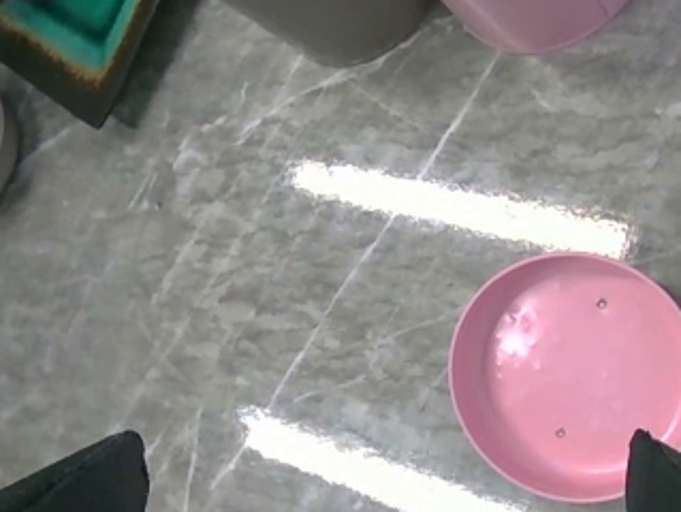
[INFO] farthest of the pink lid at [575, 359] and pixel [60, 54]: Pixel [60, 54]
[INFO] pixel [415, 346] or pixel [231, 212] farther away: Pixel [231, 212]
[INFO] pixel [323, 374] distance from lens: 0.455 meters
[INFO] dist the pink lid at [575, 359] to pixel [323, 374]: 0.142 meters
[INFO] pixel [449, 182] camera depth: 0.432 meters
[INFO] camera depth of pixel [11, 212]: 0.598 meters
